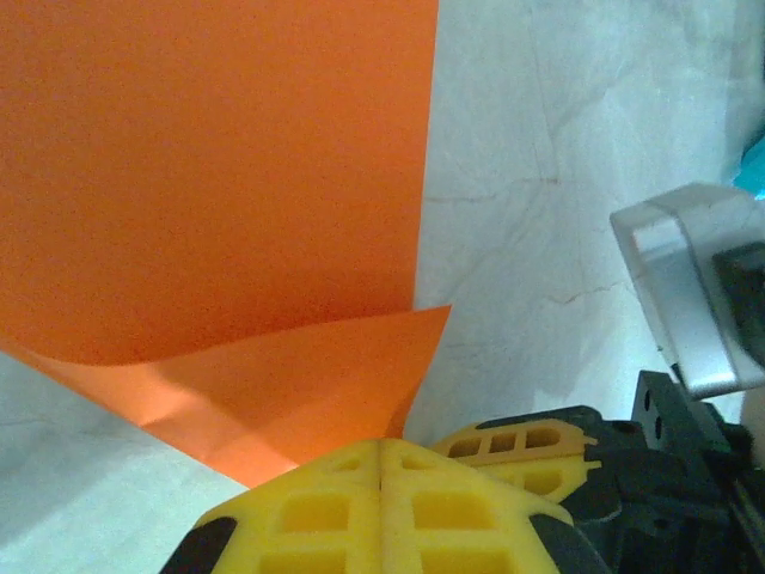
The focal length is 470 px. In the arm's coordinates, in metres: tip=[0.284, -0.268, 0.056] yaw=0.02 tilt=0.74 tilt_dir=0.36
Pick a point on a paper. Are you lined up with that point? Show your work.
Paper: at (215, 179)
Going straight down, the gripper lands at: (293, 408)
Gap right in the picture ~ -0.014 m
Gap up in the picture ~ 0.056 m
Picture right, in the arm's axes = (cos(yaw), sin(yaw)) = (cos(0.02), sin(0.02)) = (1.000, 0.020)
Picture up, in the arm's axes = (-sin(yaw), cos(yaw)) = (-0.020, 1.000)
Move = gap right * picture right + gap up * picture up = -0.014 * (1.000, 0.020) + 0.056 * (-0.020, 1.000) = (-0.015, 0.056) m
Target = tip + move = (0.284, -0.268) + (-0.015, 0.056) = (0.269, -0.212) m
Distance to move = sqrt((-0.015)**2 + 0.056**2) = 0.058 m
Lined up (within 0.02 m)? 0.058 >= 0.02, so no
